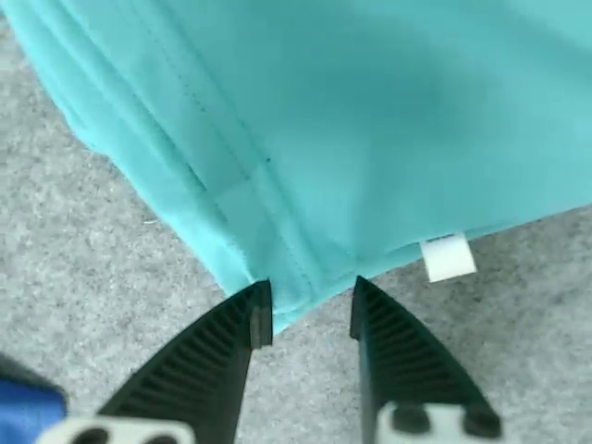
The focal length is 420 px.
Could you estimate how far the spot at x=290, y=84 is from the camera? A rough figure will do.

About 14 centimetres

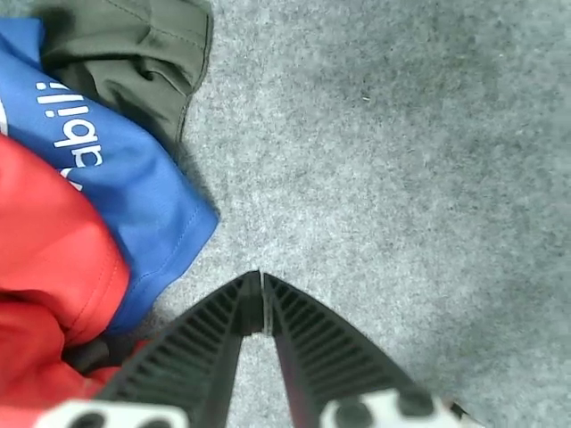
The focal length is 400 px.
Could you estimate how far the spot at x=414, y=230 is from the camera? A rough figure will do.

About 23 centimetres

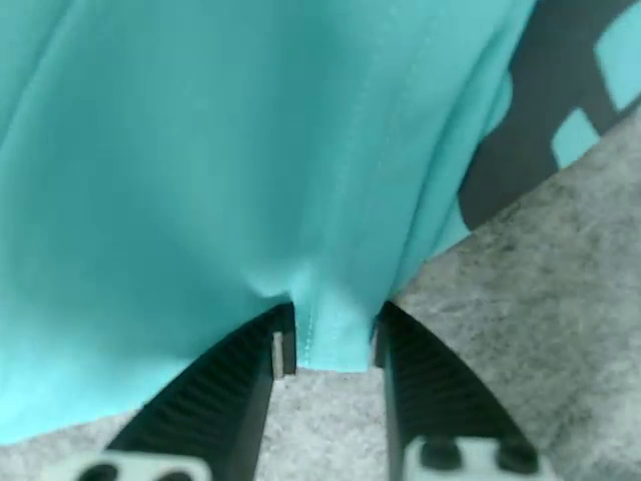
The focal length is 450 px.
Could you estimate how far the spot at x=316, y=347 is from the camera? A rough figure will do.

About 12 centimetres

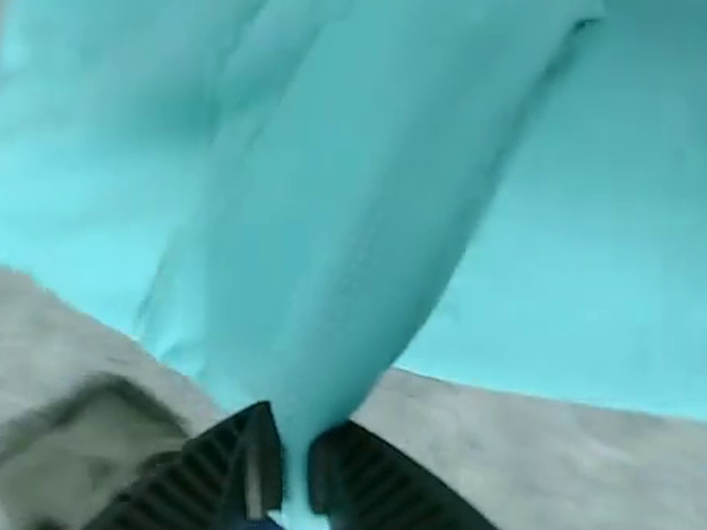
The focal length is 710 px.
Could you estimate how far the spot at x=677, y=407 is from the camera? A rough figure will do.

About 22 centimetres

